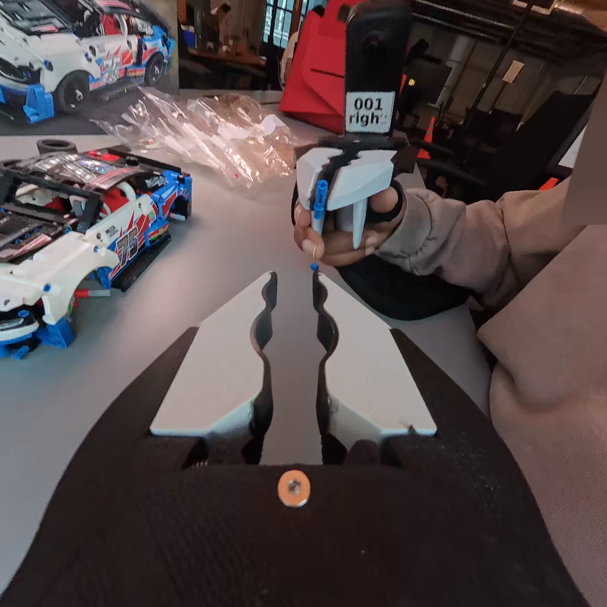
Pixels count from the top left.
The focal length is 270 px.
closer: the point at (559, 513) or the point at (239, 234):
the point at (559, 513)
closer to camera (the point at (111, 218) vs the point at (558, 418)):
the point at (558, 418)
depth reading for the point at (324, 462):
7 in
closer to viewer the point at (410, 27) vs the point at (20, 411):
the point at (20, 411)
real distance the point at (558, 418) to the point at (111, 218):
15 in
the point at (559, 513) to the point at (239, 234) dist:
15 in
